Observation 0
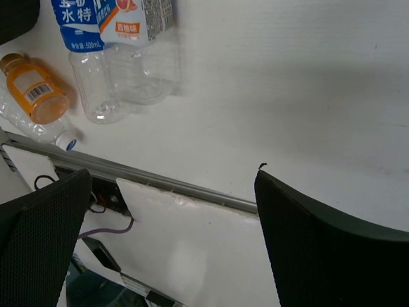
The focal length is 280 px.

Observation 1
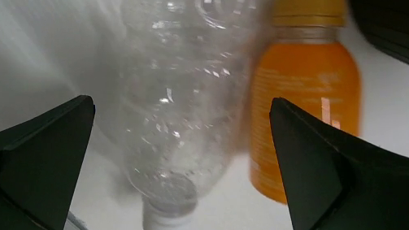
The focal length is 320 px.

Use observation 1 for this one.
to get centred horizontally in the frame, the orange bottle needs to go left.
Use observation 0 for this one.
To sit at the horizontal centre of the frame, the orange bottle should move right.
